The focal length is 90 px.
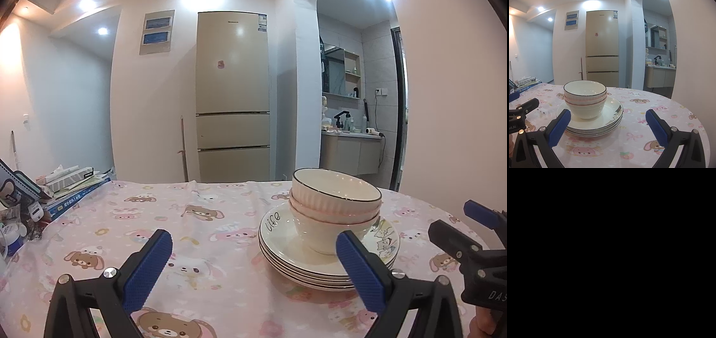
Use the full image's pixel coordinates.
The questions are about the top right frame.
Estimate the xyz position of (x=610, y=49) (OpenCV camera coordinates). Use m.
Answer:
(-0.025, -0.498, 1.231)

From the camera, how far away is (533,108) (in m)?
0.10

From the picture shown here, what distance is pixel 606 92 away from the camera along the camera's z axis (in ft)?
0.72

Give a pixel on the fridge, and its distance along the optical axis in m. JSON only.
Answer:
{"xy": [602, 43], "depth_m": 1.196}

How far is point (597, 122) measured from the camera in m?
0.21

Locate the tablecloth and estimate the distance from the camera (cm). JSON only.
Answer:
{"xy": [637, 131], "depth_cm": 20.8}

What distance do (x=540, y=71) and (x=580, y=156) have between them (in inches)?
126.92

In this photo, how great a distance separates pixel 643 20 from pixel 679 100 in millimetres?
1396

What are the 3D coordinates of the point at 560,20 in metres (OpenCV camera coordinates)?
(-1.103, -1.389, 1.339)

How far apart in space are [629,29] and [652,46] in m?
0.66

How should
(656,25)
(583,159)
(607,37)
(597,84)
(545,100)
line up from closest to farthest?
(583,159) < (597,84) < (545,100) < (607,37) < (656,25)

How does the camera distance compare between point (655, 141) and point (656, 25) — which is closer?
point (655, 141)

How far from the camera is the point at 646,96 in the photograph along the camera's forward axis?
1.417 feet

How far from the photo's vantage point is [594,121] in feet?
0.70

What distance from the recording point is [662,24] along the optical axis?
1.57 meters

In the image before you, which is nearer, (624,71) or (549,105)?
(549,105)

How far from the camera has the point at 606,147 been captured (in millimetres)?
160

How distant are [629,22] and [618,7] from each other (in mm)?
546

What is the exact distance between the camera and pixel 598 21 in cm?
108.9
